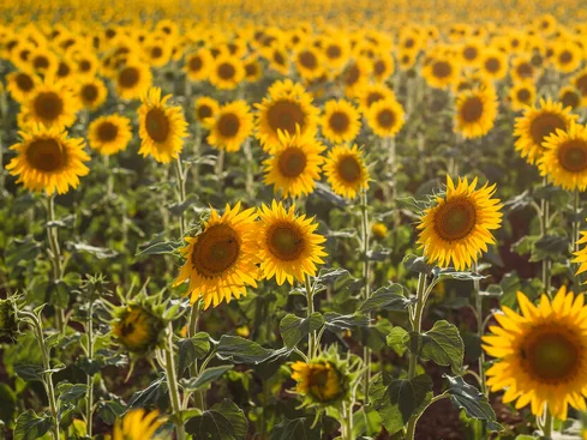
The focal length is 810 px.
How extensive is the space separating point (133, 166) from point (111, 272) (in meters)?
3.09

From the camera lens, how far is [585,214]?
522 centimetres

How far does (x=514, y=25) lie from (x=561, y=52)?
35.0 ft

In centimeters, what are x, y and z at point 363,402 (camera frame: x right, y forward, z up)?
(41, 475, -107)

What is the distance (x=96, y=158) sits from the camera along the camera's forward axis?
8.41m

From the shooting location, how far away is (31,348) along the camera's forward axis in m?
4.35

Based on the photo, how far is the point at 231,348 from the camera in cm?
317

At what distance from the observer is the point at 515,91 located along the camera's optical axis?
8.04 m

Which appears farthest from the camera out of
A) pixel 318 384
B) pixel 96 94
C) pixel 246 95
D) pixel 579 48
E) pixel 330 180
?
pixel 246 95

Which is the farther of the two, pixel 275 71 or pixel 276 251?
pixel 275 71

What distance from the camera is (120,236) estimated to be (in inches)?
299

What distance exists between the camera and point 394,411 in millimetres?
3167

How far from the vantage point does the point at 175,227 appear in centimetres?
563

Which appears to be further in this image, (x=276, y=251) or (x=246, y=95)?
(x=246, y=95)

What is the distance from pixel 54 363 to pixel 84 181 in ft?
12.9

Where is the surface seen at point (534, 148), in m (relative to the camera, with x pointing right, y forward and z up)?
(1.56, 5.23, 0.47)

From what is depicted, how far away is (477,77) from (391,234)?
4.53 metres

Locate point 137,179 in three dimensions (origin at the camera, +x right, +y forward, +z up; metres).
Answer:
(-1.69, 8.75, 0.44)

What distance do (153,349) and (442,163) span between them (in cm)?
746

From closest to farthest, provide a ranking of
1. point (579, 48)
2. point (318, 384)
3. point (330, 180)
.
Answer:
point (318, 384) < point (330, 180) < point (579, 48)

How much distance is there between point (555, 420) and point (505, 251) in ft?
14.2

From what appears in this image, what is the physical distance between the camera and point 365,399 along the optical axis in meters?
4.35

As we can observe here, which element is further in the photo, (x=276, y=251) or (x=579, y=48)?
(x=579, y=48)
